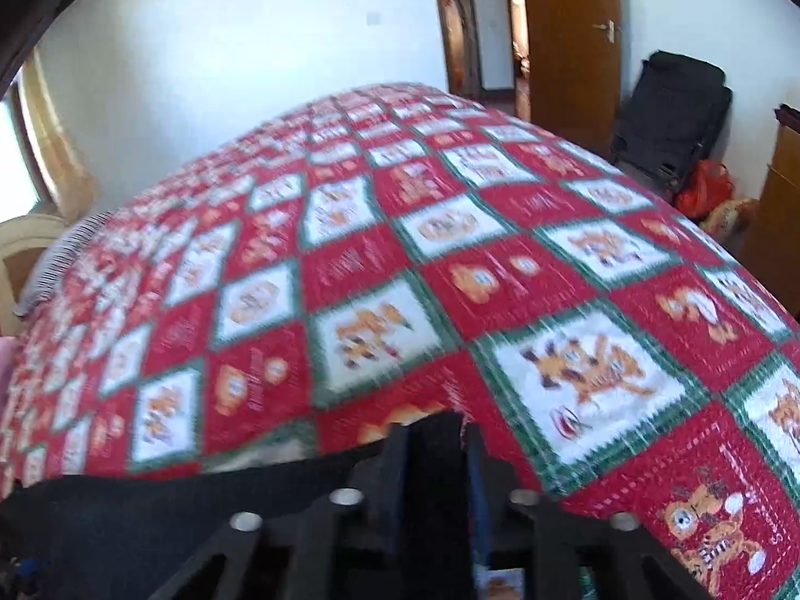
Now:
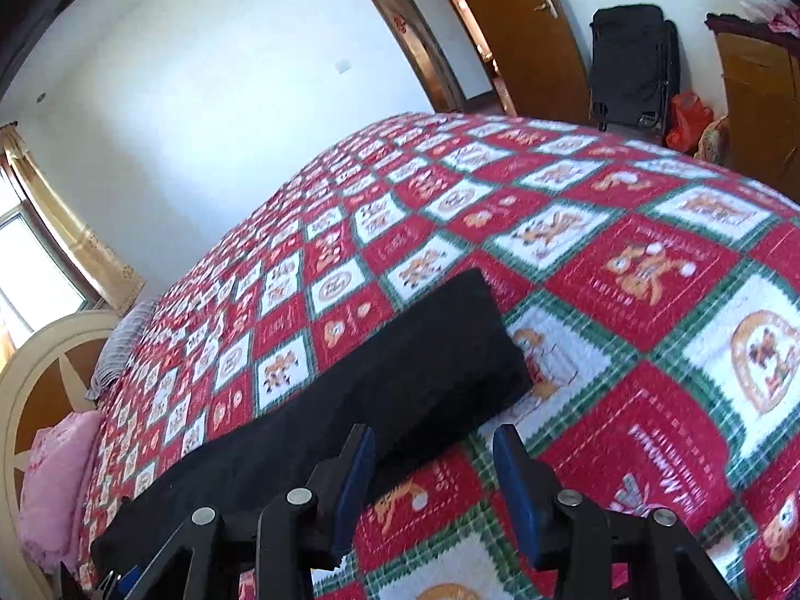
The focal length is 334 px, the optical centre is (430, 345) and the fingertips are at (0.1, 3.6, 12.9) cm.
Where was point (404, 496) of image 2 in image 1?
out of view
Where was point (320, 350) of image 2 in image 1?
[208, 411]
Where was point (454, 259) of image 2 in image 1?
[423, 349]
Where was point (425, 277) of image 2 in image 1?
[372, 358]
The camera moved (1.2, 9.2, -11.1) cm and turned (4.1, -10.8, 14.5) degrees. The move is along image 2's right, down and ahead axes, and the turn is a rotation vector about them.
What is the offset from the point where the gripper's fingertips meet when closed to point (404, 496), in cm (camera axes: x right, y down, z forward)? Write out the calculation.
In image 1: out of view, so can't triangulate
Depth by eye ~ 17.3 cm
Right of the camera ~ -1.5 cm
Down from the camera ~ 8.4 cm
From the fingertips = (right, down, depth) - fingertips = (-1.5, 8.4, 17.3) - (0.1, 3.6, 12.9) = (-1.6, 4.8, 4.4) cm
If I closed now, would that point be between the fingertips? no
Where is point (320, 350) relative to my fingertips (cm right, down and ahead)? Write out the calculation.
In image 1: (208, 411)
Lens distortion: too large to triangulate
Depth by eye ~ 33.2 cm
Right of the camera ~ -11.4 cm
Down from the camera ~ 0.5 cm
From the fingertips = (right, down, depth) - fingertips = (-11.4, 0.5, 33.2) - (0.1, 3.6, 12.9) = (-11.5, -3.1, 20.3) cm
If I closed now, would that point be between the fingertips? no
